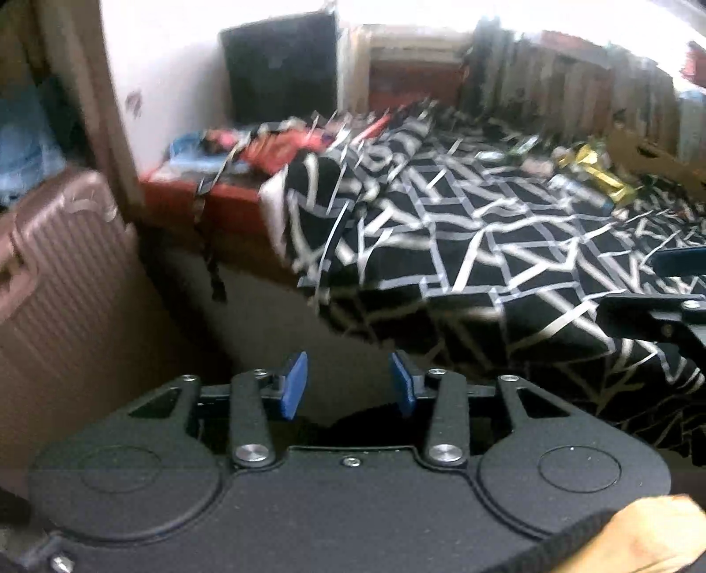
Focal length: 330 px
Q: How distant is the yellow wrapper at column 596, row 170 from the spot at column 270, row 346? Answer in a sentence.
A: Taking depth into account, the spot at column 270, row 346 and the yellow wrapper at column 596, row 170 are 664 mm apart.
Q: The red box at column 230, row 194 — depth? Answer in a sentence.
A: The depth at the red box at column 230, row 194 is 351 mm.
Q: What's the camera's distance to the yellow wrapper at column 596, row 170? Answer in a sentence.
A: The depth of the yellow wrapper at column 596, row 170 is 430 mm.
Q: farther from camera: the spot at column 551, row 91 than the spot at column 580, row 180? (yes/no)
A: Yes
Q: Can you measure the red box at column 230, row 194 to the spot at column 580, row 180? Answer in a sentence.
A: The estimated distance from the spot at column 580, row 180 to the red box at column 230, row 194 is 548 mm.
Q: From the camera, how far is the spot at column 270, row 346? Answer in a sentence.
A: The distance between the lens and the spot at column 270, row 346 is 578 mm.
Q: I want to know how far the spot at column 371, row 321 is from the camera. Answer in a sentence.
A: Along the camera's viewing axis, the spot at column 371, row 321 is 343 mm out.
Q: Say whether the spot at column 334, row 321 is located less than 800 mm from the camera that shot this. (yes/no)
A: Yes
